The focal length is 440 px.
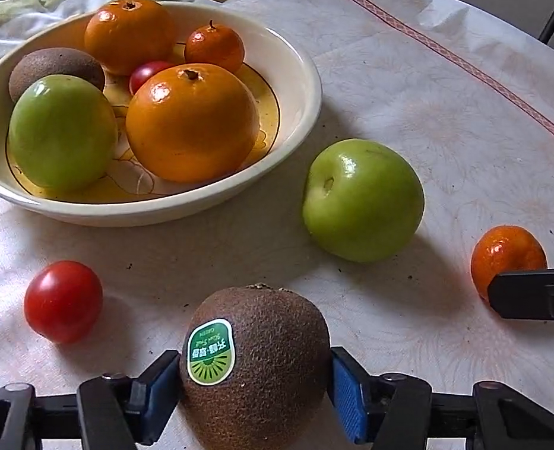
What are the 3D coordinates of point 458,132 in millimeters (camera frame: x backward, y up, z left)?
(-285, 65, -126)

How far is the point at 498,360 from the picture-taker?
7.18 inches

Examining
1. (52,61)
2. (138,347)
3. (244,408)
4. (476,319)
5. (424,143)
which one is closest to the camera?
(244,408)

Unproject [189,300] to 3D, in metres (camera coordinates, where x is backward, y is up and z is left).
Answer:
(-0.184, -0.032, 0.037)

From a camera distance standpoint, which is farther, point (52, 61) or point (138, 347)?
point (52, 61)

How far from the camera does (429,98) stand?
0.307 meters

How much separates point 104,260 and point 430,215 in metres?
0.169

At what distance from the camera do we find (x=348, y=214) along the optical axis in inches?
7.03

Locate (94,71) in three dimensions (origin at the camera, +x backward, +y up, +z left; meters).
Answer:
(-0.226, 0.089, 0.102)

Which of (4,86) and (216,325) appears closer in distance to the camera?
(216,325)

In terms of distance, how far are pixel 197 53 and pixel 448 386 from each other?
0.227m

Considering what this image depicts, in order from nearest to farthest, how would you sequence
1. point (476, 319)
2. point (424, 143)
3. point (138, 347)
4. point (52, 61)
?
point (138, 347)
point (476, 319)
point (52, 61)
point (424, 143)

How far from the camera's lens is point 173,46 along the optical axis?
268 mm

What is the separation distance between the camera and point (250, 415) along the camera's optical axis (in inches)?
4.66

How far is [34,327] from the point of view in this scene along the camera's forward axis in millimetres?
149

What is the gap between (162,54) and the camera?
25.9 cm

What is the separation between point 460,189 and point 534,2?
0.696 metres

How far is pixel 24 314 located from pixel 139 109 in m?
0.100

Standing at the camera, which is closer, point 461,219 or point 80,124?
point 80,124

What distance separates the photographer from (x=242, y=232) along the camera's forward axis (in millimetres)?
210

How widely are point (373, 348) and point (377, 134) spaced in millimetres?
142

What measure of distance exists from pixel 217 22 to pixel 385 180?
0.183 meters

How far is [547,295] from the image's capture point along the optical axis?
0.140 metres
